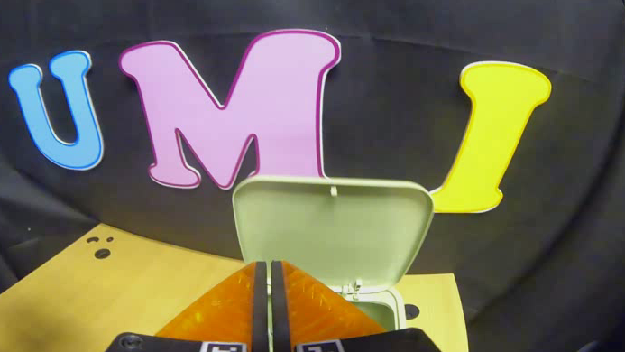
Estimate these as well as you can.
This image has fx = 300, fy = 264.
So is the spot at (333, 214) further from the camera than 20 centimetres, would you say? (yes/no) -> Yes.
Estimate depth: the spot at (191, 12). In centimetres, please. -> 30.4
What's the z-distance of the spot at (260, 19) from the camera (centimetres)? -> 30.7
